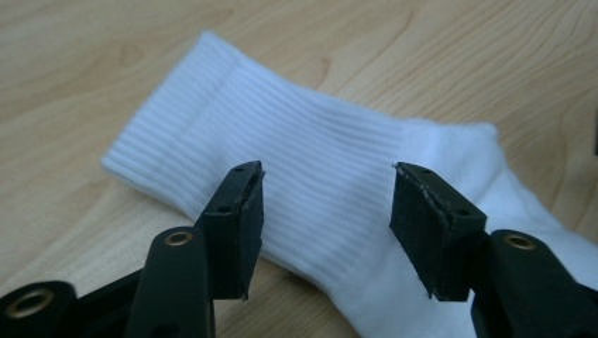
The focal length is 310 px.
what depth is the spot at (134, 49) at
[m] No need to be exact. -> 0.15 metres
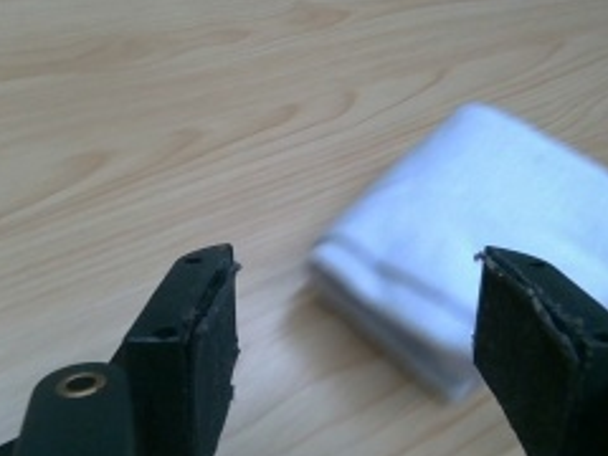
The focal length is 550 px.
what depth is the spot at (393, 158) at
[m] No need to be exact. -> 0.24 metres
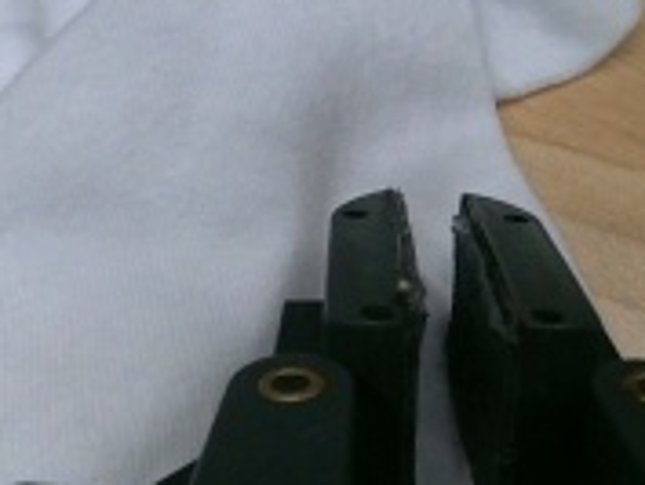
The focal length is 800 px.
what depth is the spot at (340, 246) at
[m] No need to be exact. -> 0.09 metres
